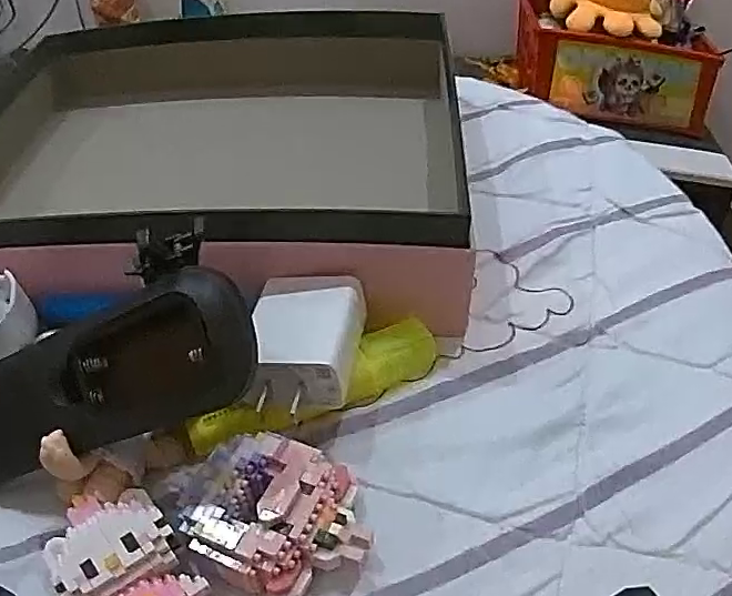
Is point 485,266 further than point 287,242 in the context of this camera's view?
Yes

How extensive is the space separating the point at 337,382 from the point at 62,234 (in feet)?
0.44

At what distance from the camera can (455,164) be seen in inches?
11.57

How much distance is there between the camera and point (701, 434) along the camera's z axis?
24.7cm

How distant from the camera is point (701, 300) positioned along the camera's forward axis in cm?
30.5

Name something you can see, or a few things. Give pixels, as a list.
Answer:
- single pink box (209, 260)

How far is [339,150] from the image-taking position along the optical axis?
0.39 meters

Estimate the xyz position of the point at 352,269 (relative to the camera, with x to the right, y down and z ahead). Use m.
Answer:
(-0.005, -0.011, 0.268)

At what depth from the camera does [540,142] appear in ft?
1.31

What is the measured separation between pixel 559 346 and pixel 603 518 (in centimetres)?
8.2

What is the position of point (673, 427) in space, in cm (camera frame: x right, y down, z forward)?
(12.3, 4.8, 25.0)

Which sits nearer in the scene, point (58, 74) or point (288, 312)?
point (288, 312)

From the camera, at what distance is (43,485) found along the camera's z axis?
23.2 cm

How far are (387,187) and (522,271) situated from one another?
0.09m

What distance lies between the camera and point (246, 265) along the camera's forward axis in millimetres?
270

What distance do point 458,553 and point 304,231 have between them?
0.13 m

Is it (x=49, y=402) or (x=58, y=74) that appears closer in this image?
(x=49, y=402)

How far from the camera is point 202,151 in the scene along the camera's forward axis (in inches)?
15.61
